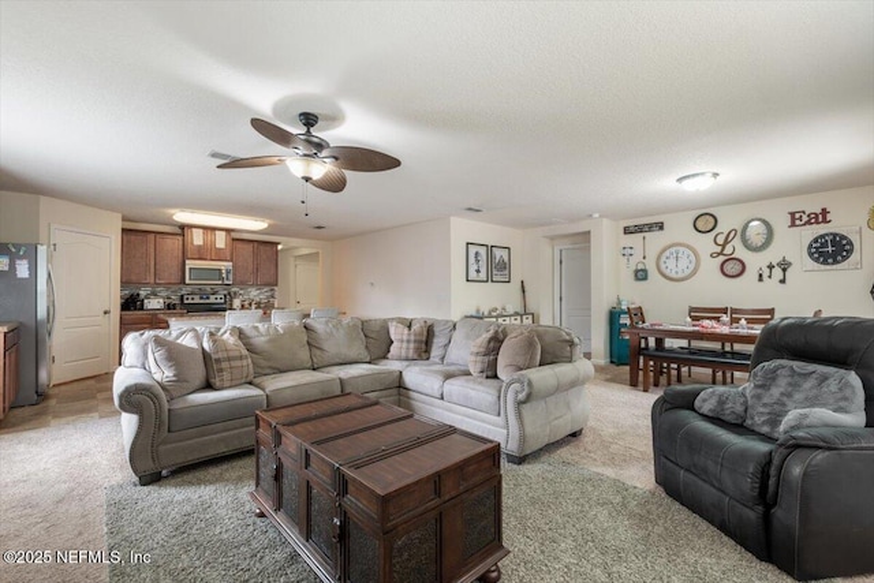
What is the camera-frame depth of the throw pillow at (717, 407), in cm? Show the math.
Edge pixels: (693, 405), (747, 405)
True size across the line of sight ≈ 29.6 cm
Size in the image = 747 − 693 = 54 px
Focal length ≈ 390 px
Depth = focal length × true size ÷ size in the image = 390 × 29.6 ÷ 54 = 213.8 cm
